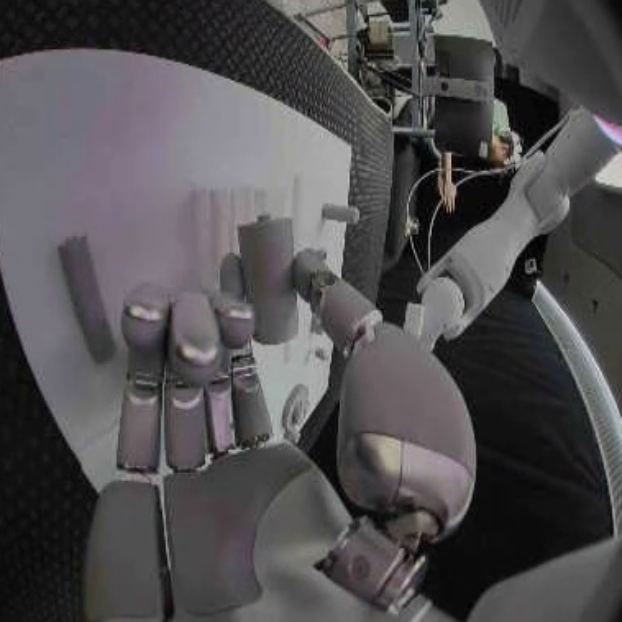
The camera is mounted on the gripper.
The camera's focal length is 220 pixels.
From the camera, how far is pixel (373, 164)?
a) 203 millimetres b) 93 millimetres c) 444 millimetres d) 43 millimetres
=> c
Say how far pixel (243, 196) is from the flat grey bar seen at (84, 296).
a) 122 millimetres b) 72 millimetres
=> a
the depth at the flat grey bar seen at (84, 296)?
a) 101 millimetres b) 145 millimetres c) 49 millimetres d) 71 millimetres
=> d
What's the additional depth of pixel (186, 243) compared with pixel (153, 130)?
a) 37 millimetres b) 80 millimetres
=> a
